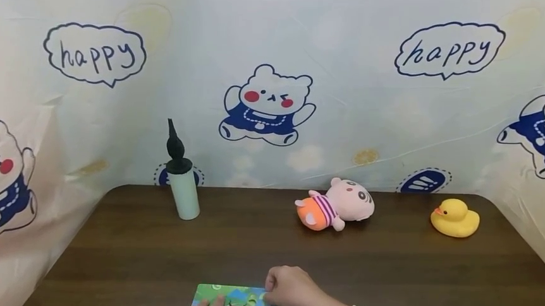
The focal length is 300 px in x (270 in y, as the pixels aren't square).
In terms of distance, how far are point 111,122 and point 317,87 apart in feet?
1.435

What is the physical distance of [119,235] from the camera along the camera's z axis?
2.248 feet

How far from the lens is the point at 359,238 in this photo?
0.670 meters

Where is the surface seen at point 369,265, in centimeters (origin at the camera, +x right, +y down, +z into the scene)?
(19.7, 25.4, 59.3)

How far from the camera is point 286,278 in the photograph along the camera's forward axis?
1.538 ft

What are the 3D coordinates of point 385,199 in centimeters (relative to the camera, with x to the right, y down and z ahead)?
(31.7, 14.3, 81.2)

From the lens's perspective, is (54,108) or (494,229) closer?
(54,108)

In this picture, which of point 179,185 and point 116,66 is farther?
point 179,185

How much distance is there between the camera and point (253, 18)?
501 millimetres

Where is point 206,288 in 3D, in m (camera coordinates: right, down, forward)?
(-0.121, 0.276, 0.556)

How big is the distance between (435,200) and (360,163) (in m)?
0.288

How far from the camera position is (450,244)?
25.92 inches

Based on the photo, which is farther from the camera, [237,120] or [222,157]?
[222,157]

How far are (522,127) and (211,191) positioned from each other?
76.4 centimetres

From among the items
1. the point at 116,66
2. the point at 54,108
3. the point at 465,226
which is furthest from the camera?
the point at 465,226

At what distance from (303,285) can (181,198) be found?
0.350 m

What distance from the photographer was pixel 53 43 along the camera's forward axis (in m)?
0.516

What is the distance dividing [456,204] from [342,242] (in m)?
0.277

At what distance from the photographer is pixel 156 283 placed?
0.569 meters

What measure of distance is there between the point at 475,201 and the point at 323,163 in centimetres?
43.8

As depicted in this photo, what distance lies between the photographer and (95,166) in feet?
2.359

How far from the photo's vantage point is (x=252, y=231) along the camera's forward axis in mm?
688

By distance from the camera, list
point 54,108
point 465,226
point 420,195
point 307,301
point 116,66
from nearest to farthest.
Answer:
point 307,301 < point 116,66 < point 54,108 < point 465,226 < point 420,195
